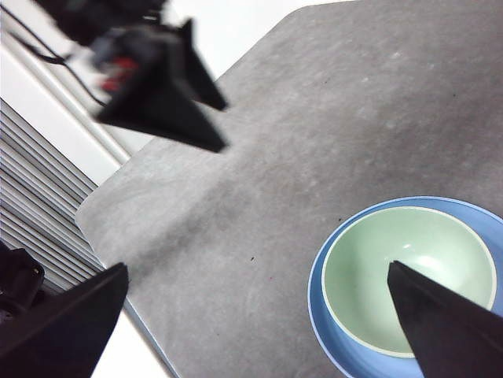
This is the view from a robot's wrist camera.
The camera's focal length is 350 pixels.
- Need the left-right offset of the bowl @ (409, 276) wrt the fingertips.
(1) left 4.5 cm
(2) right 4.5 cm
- 2
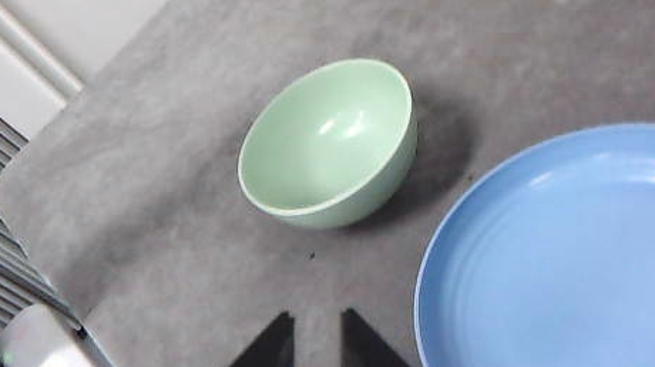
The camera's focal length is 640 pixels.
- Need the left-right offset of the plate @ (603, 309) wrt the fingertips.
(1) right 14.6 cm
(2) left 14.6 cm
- 1
